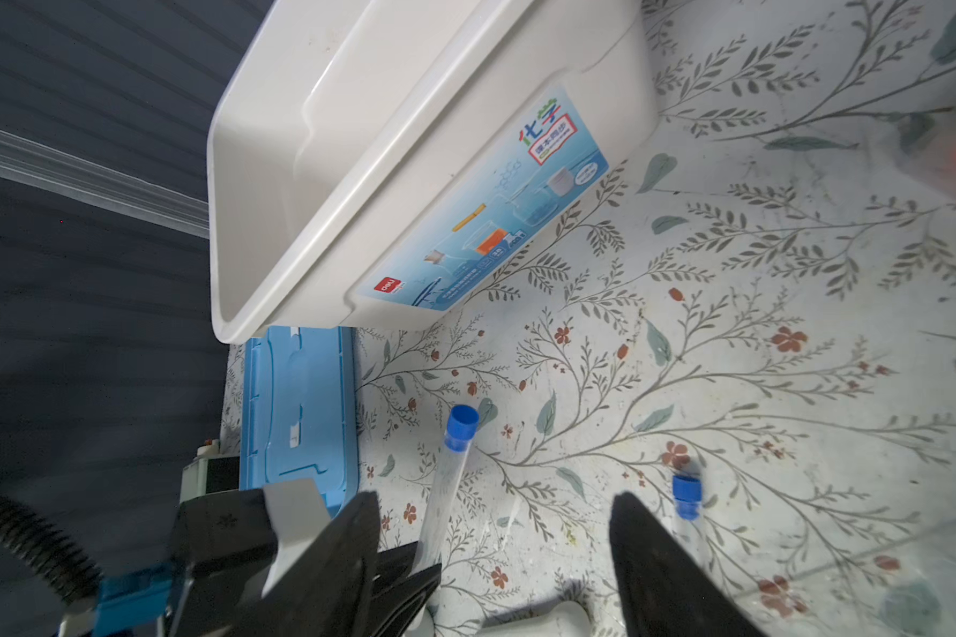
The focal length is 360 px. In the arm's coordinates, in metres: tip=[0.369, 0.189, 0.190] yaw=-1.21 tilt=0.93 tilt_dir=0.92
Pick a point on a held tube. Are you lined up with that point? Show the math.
Held tube: at (453, 467)
Going straight down, the gripper lands at: (647, 454)
Gap right in the picture ≈ -0.075 m
Gap up in the picture ≈ -0.001 m
Picture right, in the arm's axes = (cos(yaw), sin(yaw)) = (cos(-1.21), sin(-1.21)) = (0.353, -0.936)
Picture up, in the arm's axes = (-sin(yaw), cos(yaw)) = (0.936, 0.353)
Move = gap right * picture right + gap up * picture up = -0.075 * (0.353, -0.936) + (-0.001) * (0.936, 0.353) = (-0.027, 0.070) m
New position = tip + move = (0.369, 0.189) + (-0.027, 0.070) = (0.342, 0.259) m
Distance to move = sqrt((-0.027)^2 + 0.070^2) = 0.075 m
Lined up (within 0.02 m)? 0.075 >= 0.02, so no
